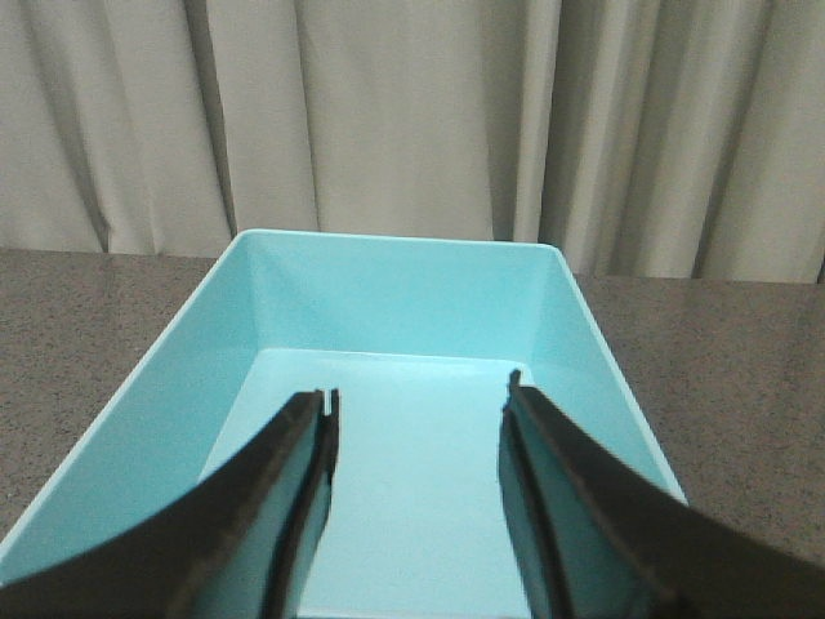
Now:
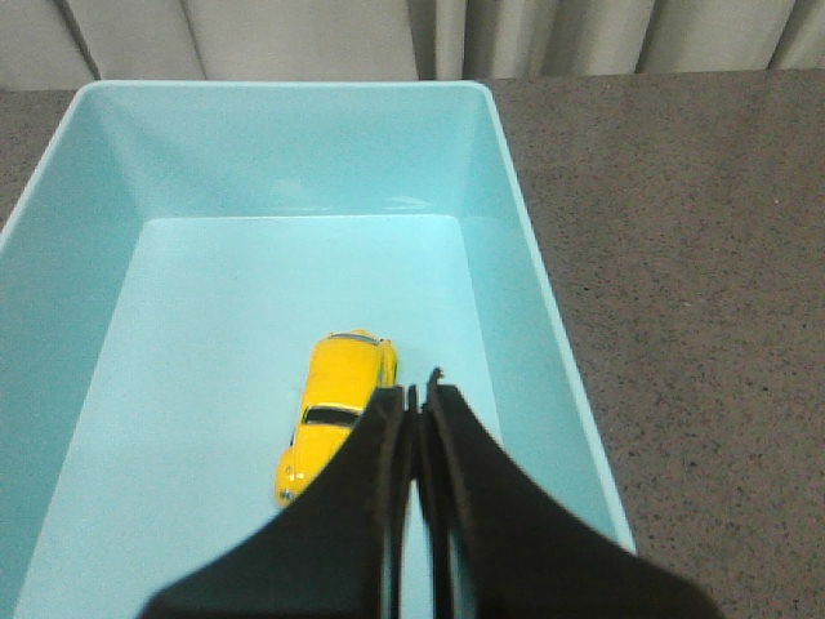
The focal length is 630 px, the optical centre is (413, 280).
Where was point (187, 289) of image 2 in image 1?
hidden
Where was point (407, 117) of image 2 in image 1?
[490, 272]
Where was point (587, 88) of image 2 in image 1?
[646, 285]
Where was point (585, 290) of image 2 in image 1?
hidden
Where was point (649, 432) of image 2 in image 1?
hidden
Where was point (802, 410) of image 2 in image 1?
out of view
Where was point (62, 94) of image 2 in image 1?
[206, 260]
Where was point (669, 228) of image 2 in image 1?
[730, 394]
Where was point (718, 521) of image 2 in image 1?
out of view
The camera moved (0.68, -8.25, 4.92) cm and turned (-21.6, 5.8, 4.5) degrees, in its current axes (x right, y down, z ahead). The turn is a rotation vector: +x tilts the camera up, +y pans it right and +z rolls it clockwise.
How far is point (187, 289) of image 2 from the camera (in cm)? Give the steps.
In image 1: hidden, so can't triangulate
Depth by eye ≈ 39.5 cm
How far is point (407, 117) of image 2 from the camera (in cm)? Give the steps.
In image 1: (490, 272)
Lens distortion: small
With the camera's turn undone = (490, 272) rotated by (21.6, -5.8, -4.5) degrees = (418, 18)
Disparity in y = 18 - 117 = -99 px
Pixels from centre = 18 - 280 = -262 px
Depth = (focal length · move down - pixels from centre · move ahead) / disparity = (630 · (-8.25) - (-262) · 4.92) / (-99) = (-5197.5 - (-1289.04)) / (-99) = -3908.46 / (-99) = 39.5 cm
